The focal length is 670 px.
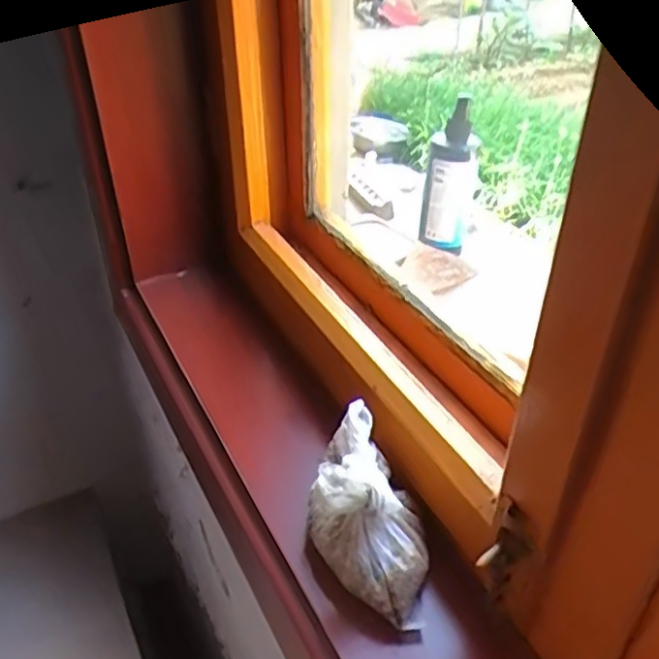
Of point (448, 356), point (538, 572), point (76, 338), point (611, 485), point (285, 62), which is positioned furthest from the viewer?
point (76, 338)

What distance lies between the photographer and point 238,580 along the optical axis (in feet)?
2.20

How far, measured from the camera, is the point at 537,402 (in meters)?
0.30

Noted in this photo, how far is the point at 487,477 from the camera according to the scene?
384 mm

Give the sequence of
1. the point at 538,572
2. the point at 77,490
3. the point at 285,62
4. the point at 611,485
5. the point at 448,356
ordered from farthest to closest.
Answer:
the point at 77,490 > the point at 285,62 > the point at 448,356 > the point at 538,572 > the point at 611,485

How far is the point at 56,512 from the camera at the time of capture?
41.49 inches

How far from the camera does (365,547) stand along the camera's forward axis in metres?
0.38

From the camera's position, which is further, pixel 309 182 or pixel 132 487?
pixel 132 487

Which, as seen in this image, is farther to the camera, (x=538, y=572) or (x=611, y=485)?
(x=538, y=572)

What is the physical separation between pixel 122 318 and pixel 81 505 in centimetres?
52.6

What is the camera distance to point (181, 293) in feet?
2.17

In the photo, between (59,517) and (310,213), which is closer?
(310,213)

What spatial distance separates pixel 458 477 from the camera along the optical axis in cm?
38.7

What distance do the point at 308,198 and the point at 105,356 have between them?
0.51m

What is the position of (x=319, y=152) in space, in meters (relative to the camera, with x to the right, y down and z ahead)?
(-0.009, -0.161, 0.606)

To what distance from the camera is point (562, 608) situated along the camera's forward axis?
0.33 metres

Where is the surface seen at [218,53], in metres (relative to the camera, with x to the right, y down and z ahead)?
(-0.089, -0.222, 0.537)

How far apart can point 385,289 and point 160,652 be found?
0.92m

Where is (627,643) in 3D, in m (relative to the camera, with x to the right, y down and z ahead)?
(0.134, 0.141, 0.300)

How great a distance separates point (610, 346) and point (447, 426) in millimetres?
174

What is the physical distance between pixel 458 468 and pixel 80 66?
0.43 m

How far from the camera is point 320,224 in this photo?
639mm

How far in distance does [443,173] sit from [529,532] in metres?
0.48
